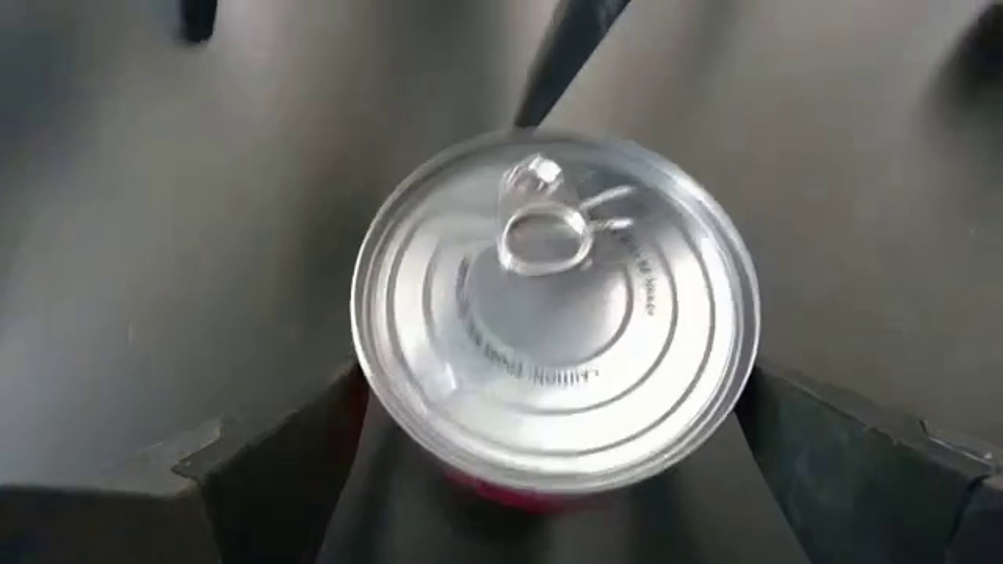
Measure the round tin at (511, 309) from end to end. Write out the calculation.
Physical size ≈ 7.9 cm
Endpoints: (353, 293), (757, 335)
Apparent size = √((757 - 353)² + (335 - 293)²) = 406 px
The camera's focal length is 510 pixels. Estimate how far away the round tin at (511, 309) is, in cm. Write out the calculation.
Depth = focal length · physical size / apparent size = 510 · 7.9 / 406 = 9.9 cm
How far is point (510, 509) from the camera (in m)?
0.12
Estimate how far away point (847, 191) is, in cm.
17.8
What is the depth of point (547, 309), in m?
0.10
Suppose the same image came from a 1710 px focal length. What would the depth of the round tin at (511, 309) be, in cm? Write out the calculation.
Depth = focal length · physical size / apparent size = 1710 · 7.9 / 406 = 33.3 cm
